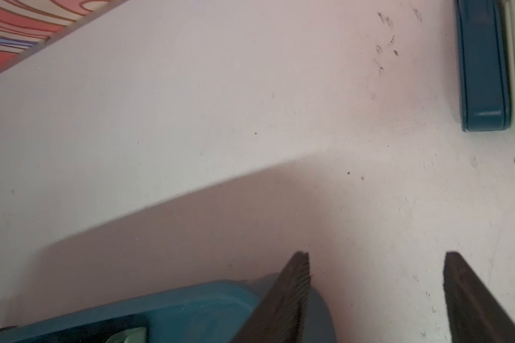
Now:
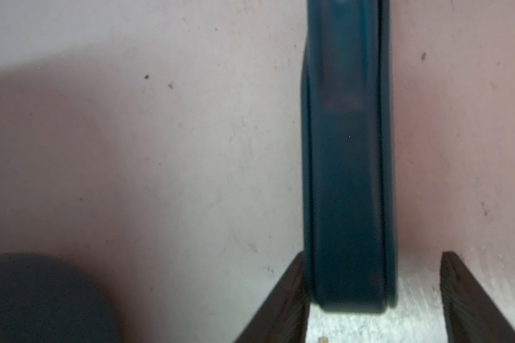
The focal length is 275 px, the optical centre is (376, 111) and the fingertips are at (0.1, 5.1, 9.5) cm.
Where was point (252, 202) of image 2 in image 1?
[414, 249]
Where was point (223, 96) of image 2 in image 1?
[394, 184]
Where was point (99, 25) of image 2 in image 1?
[321, 144]
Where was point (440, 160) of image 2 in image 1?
out of view
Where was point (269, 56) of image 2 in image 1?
[420, 160]
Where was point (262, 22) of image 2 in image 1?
[415, 141]
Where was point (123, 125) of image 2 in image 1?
[335, 200]
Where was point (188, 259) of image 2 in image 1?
[375, 285]
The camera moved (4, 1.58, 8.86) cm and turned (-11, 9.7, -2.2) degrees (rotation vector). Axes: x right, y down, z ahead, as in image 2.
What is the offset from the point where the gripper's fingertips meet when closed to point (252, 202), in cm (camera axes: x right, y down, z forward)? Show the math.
Same point in image 1: (414, 249)
Lens distortion: small
Without the rotation = (414, 249) rotated by (11, -9.7, 2.2) degrees = (362, 188)
Disparity in x = 362 − 252 = 110 px
Pixels from centre = 362 − 376 = -14 px
Depth = (focal length × move right − pixels from centre × move ahead) / disparity = (275 × 4 − (-14) × 8.86) / 110 = (1100 − (-124.04)) / 110 = 1224.04 / 110 = 11.1 cm
Right of the camera ≈ -5.0 cm
Down from the camera ≈ 3.4 cm
From the fingertips = (right, down, depth) − fingertips = (-5.0, 3.4, 11.1) − (0.1, 5.1, 9.5) = (-5.1, -1.7, 1.6) cm
Would closing now pinch that exact spot? no
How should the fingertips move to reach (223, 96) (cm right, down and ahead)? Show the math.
Same point in image 1: (394, 184)
Lens distortion: small
Without the rotation = (394, 184) rotated by (11, -9.7, 2.2) degrees = (346, 129)
Disparity in x = 346 − 223 = 123 px
Pixels from centre = 346 − 376 = -30 px
Depth = (focal length × move right − pixels from centre × move ahead) / disparity = (275 × 4 − (-30) × 8.86) / 123 = (1100 − (-265.8)) / 123 = 1365.8 / 123 = 11.1 cm
Right of the camera = (x − centre x) × depth / focal length = (223 − 376) × 11.1 / 275 = -6.2 cm
Down from the camera = (y − centre y) × depth / focal length = (96 − 111) × 11.1 / 275 = -0.6 cm
From the fingertips = (right, down, depth) − fingertips = (-6.2, -0.6, 11.1) − (0.1, 5.1, 9.5) = (-6.3, -5.7, 1.6) cm
Would closing now pinch that exact spot? no
